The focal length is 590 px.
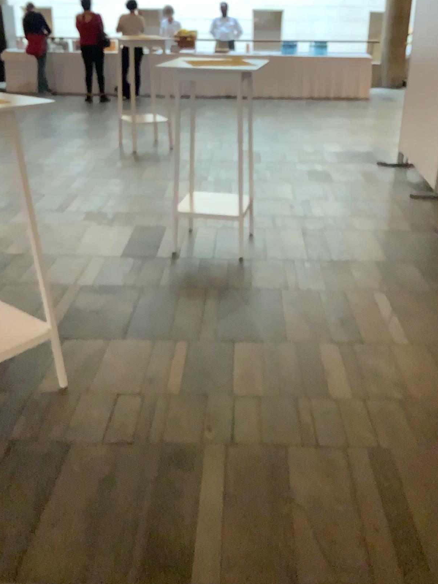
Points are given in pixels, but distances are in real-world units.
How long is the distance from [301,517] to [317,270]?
6.58 feet

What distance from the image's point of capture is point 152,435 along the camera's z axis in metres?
2.29

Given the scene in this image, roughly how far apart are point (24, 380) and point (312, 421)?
125cm

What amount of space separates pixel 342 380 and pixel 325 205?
8.23ft

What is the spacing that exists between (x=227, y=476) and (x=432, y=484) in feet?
2.33

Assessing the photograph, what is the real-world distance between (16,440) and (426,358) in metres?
1.83

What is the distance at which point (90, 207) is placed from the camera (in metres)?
4.77

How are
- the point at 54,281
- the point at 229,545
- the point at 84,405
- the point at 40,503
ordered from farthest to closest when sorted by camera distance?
1. the point at 54,281
2. the point at 84,405
3. the point at 40,503
4. the point at 229,545

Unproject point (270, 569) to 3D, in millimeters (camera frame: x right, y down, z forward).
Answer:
(152, 810, 1742)

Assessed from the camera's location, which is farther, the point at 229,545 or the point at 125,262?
the point at 125,262

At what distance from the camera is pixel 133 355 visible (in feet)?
9.23

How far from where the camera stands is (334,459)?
7.07 feet

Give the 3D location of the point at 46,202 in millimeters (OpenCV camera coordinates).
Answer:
(-1436, -746, 4930)

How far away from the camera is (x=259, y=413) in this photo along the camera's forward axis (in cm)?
241

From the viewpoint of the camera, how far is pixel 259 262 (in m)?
3.80

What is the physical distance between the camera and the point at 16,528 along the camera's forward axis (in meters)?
1.89

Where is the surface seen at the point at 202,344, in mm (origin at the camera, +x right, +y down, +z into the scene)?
(-81, 259, 2908)

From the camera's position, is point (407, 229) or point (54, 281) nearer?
point (54, 281)

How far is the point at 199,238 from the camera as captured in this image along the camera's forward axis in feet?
13.6

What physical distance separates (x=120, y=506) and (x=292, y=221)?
2952 mm

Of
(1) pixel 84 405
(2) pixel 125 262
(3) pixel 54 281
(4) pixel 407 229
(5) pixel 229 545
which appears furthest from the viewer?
(4) pixel 407 229

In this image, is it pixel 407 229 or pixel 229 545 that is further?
pixel 407 229

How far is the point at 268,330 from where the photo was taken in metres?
3.03
